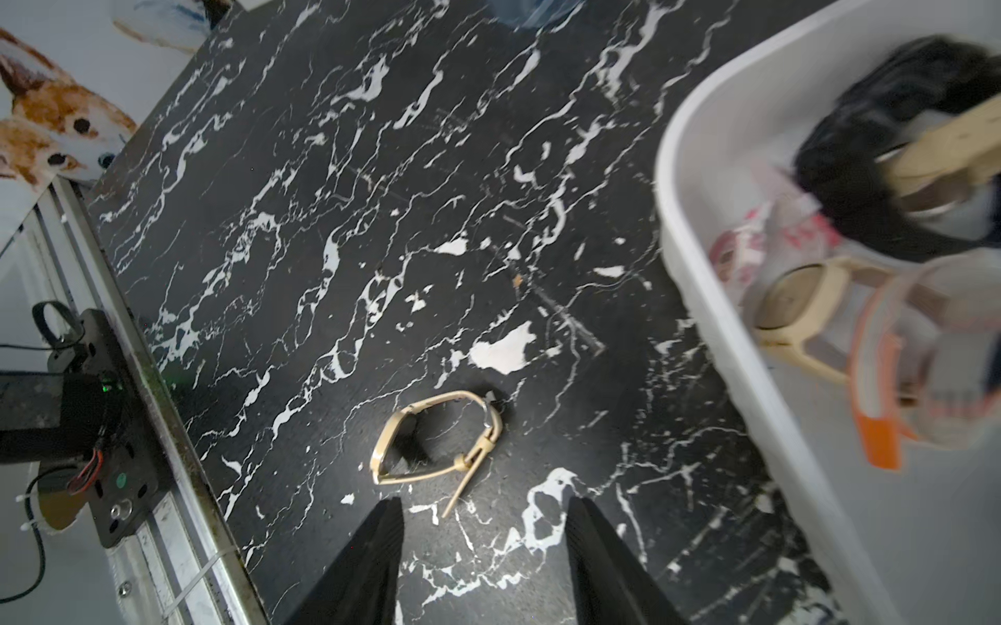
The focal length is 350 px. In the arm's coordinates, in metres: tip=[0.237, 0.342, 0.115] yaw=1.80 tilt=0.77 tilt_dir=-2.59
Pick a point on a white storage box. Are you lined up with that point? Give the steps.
White storage box: at (902, 532)
Going straight down, the gripper lands at: (545, 464)
Error right in the picture: about 0.146 m
Error up in the picture: about -0.019 m
Picture right, in the arm's axes = (cos(yaw), sin(yaw)) = (cos(1.80), sin(1.80)) = (-0.227, 0.974)
Picture up, in the arm's axes = (-sin(yaw), cos(yaw)) = (-0.974, -0.227)
Move = error right * picture right + error up * picture up = 0.146 * (-0.227, 0.974) + (-0.019) * (-0.974, -0.227) = (-0.015, 0.147) m
Target = tip + move = (0.237, 0.342) + (-0.015, 0.147) = (0.222, 0.489) m
Length of the move = sqrt((-0.015)^2 + 0.147^2) = 0.148 m
Lined up (within 0.02 m)? 0.148 >= 0.02, so no
